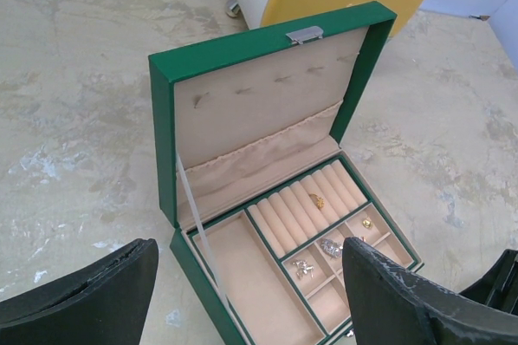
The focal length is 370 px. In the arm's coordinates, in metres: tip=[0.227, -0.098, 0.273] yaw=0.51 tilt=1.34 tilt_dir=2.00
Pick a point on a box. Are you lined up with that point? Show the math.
Box: at (266, 194)
Spot straight below the gripper: (177, 327)
Offset right in the image ≈ 0.072 m
Offset up in the image ≈ 0.131 m
Image right, in the arm's axes = (cos(yaw), sin(yaw)) = (cos(0.51), sin(0.51)) = (0.873, 0.488)
Image up, in the arm's axes = (-sin(yaw), cos(yaw)) = (-0.488, 0.873)
Move = offset right × image right + offset up × image up = 0.072 × (0.873, 0.488) + 0.131 × (-0.488, 0.873) = (-0.001, 0.149) m
New position = tip + move = (0.227, -0.098) + (-0.001, 0.149) = (0.226, 0.051) m
Length of the move = √((-0.001)² + 0.149²) = 0.149 m
Lined up (within 0.02 m)? 0.149 ≥ 0.02, so no
